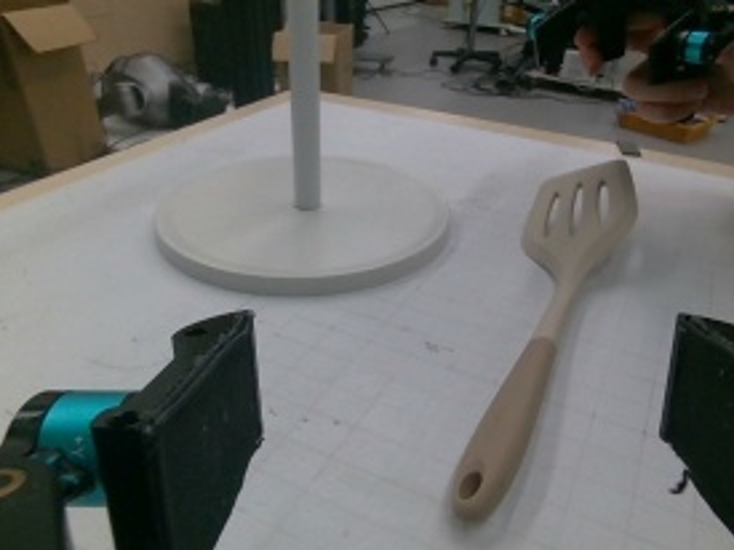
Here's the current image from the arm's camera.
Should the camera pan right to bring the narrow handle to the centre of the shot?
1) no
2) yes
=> 2) yes
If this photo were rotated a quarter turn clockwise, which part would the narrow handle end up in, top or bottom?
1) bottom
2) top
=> 1) bottom
